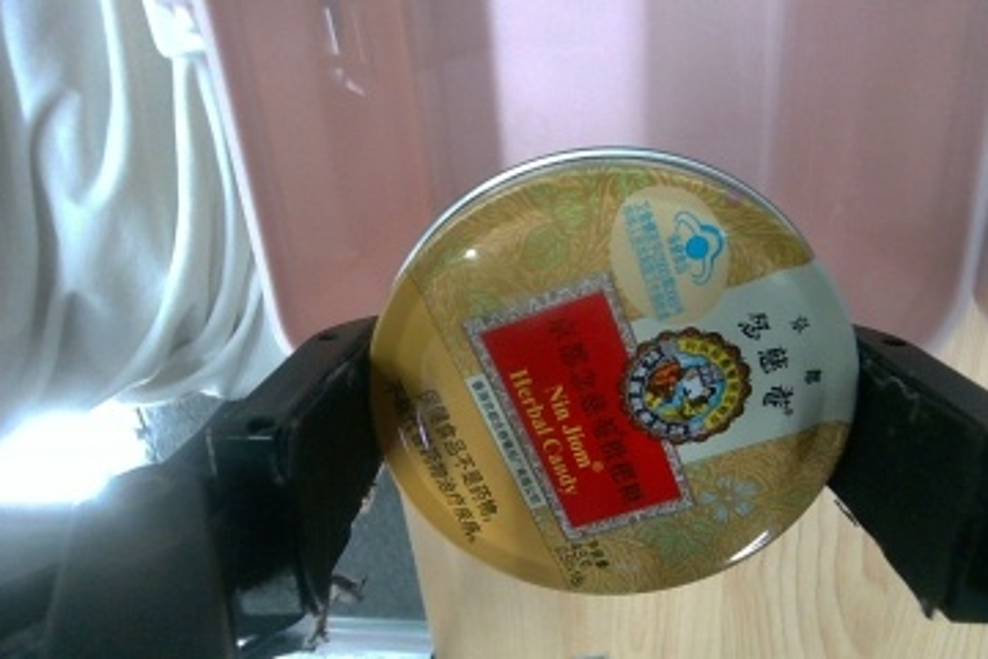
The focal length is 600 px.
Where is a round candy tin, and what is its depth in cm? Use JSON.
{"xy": [616, 369], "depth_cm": 8.1}
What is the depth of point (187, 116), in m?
0.244
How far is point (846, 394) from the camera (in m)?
0.082
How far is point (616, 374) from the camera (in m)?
0.081
